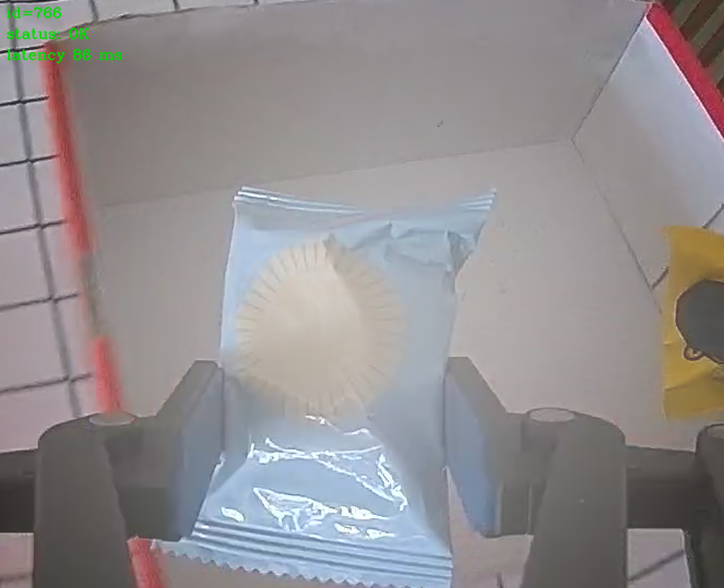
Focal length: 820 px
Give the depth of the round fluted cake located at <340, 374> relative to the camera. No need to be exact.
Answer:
14 centimeters
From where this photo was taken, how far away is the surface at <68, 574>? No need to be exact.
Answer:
7 centimeters
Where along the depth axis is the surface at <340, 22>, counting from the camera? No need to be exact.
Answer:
31 centimeters
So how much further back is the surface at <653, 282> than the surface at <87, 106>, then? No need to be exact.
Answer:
10 centimeters
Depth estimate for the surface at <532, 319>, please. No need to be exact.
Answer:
39 centimeters
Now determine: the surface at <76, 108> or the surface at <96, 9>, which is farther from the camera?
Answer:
The surface at <96, 9>
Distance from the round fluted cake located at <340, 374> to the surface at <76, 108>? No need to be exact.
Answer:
21 centimeters
